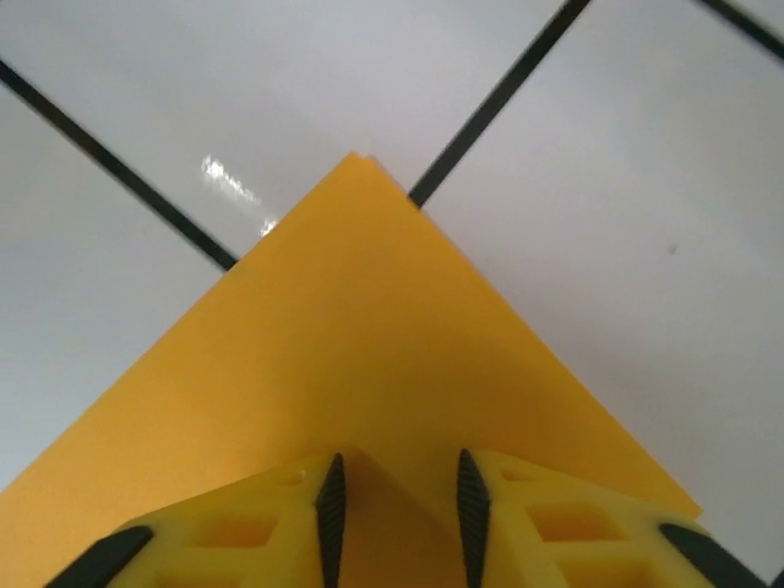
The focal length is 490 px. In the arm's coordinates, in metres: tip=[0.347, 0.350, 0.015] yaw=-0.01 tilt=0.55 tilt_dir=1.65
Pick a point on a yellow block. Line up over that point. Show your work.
Yellow block: pixel (352, 333)
Going straight down, the gripper lands at: (402, 474)
Error right in the image ≈ -0.009 m
Error up in the image ≈ 0.028 m
Image right, in the arm's axes = (cos(yaw), sin(yaw)) = (cos(-0.01), sin(-0.01)) = (1.000, -0.010)
Image up, in the arm's axes = (-sin(yaw), cos(yaw)) = (0.010, 1.000)
Move = error right × image right + error up × image up = -0.009 × (1.000, -0.010) + 0.028 × (0.010, 1.000) = (-0.009, 0.028) m
Goal = tip + move = (0.347, 0.350) + (-0.009, 0.028) = (0.338, 0.378) m
Distance to move = √((-0.009)² + 0.028²) = 0.029 m
Lined up before the move (within 0.02 m)? 0.029 ≥ 0.02, so no
